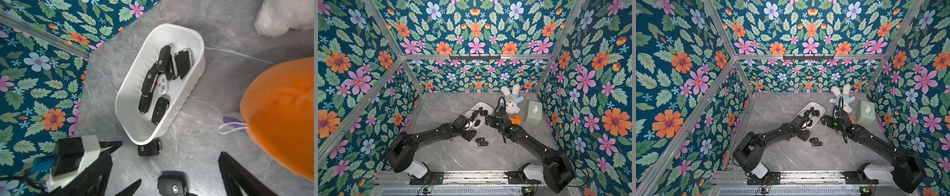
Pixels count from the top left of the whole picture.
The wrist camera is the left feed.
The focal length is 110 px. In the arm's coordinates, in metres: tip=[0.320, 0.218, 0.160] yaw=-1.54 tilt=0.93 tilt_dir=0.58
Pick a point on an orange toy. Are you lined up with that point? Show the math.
Orange toy: at (279, 110)
Where the gripper would land, going straight down: (206, 143)
Error right in the picture ~ 0.092 m
Error up in the picture ~ 0.039 m
Picture right, in the arm's axes = (cos(yaw), sin(yaw)) = (cos(-1.54), sin(-1.54)) = (0.031, -1.000)
Picture up, in the arm's axes = (-sin(yaw), cos(yaw)) = (1.000, 0.031)
Move = error right * picture right + error up * picture up = 0.092 * (0.031, -1.000) + 0.039 * (1.000, 0.031) = (0.042, -0.091) m
Goal = tip + move = (0.320, 0.218) + (0.042, -0.091) = (0.362, 0.127) m
Length of the move = sqrt(0.042**2 + (-0.091)**2) = 0.100 m
Lined up (within 0.02 m)? 0.100 >= 0.02, so no
